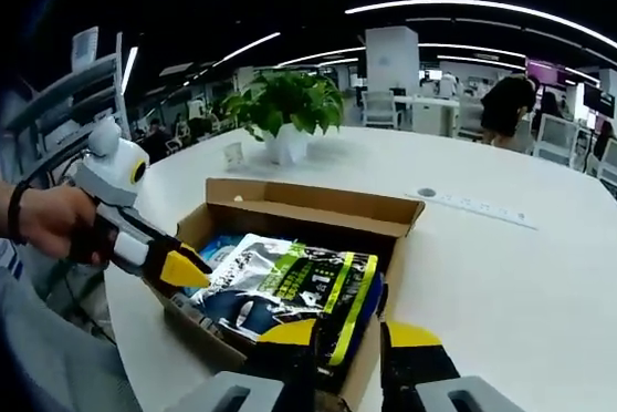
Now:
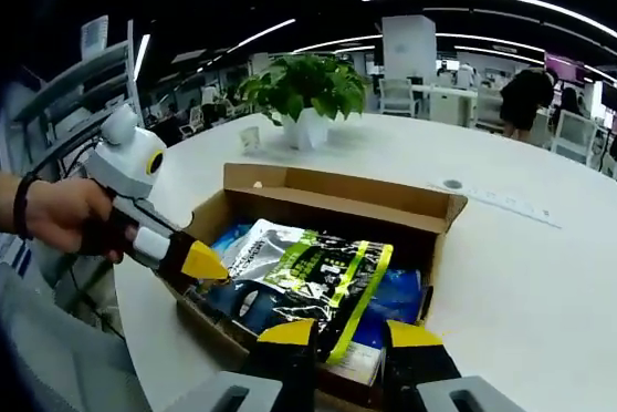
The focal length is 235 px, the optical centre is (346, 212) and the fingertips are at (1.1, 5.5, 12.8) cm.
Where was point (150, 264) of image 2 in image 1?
[134, 270]
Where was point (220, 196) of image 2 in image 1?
[203, 209]
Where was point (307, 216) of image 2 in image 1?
[286, 227]
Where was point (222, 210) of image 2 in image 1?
[206, 223]
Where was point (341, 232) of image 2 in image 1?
[317, 241]
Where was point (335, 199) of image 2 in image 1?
[313, 211]
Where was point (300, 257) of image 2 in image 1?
[290, 268]
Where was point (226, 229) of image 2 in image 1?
[209, 241]
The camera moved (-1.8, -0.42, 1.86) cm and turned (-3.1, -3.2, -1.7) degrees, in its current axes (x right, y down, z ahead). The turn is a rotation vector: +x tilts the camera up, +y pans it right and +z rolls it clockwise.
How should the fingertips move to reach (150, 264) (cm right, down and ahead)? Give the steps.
Same point in image 1: (134, 270)
Lens distortion: too large to triangulate
Depth ≈ 14.1 cm
Right of the camera ≈ -16.3 cm
Down from the camera ≈ 4.3 cm
Offset = (right, down, depth) - fingertips = (-16.3, 4.3, 14.1) - (1.1, 5.5, 12.8) = (-17.4, -1.2, 1.3) cm
Is that point where the fingertips would close? no
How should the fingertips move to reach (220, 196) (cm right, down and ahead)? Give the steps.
Same point in image 1: (203, 209)
Lens distortion: too large to triangulate
Depth ≈ 29.6 cm
Right of the camera ≈ -17.8 cm
Down from the camera ≈ -2.2 cm
Offset = (right, down, depth) - fingertips = (-17.8, -2.2, 29.6) - (1.1, 5.5, 12.8) = (-18.9, -7.7, 16.8) cm
Is that point where the fingertips would close? no
